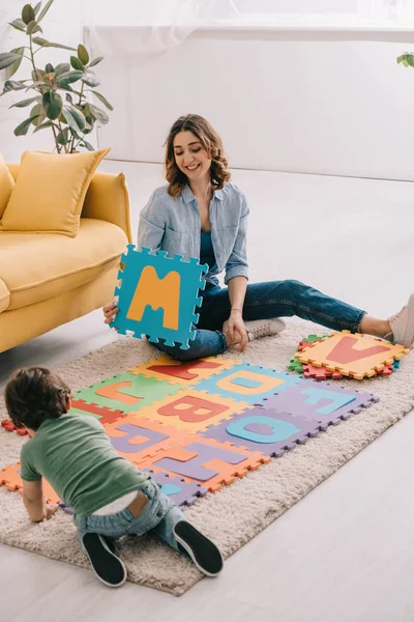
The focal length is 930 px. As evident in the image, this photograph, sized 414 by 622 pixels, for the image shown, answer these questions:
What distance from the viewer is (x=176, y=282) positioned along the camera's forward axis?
305cm

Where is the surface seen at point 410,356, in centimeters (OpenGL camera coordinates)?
(69, -15, -314)

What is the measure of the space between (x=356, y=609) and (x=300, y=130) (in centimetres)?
506

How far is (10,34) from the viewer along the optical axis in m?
5.65

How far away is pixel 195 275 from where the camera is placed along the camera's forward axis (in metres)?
3.04

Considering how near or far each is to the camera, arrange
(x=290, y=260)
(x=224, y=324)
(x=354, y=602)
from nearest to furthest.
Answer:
(x=354, y=602) < (x=224, y=324) < (x=290, y=260)

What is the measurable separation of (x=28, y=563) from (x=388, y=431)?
111cm

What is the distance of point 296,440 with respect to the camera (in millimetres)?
2535

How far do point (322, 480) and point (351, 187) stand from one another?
398 centimetres

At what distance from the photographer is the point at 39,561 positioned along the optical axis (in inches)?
80.1

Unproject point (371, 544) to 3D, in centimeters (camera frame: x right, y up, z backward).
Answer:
(36, -52, -206)

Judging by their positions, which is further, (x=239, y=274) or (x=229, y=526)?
(x=239, y=274)

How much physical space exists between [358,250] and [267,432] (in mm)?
2100

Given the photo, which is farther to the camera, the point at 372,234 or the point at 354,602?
the point at 372,234

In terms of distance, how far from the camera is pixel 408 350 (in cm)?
312

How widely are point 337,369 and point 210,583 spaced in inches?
47.5

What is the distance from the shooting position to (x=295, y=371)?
121 inches

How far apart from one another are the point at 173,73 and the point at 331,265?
3.14m

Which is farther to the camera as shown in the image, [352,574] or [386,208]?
[386,208]

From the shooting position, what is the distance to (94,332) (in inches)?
138

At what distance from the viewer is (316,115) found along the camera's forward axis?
6445 mm

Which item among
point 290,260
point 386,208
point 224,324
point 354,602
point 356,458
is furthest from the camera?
point 386,208

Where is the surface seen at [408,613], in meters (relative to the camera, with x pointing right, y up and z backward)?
(0.39, -0.59, -1.81)
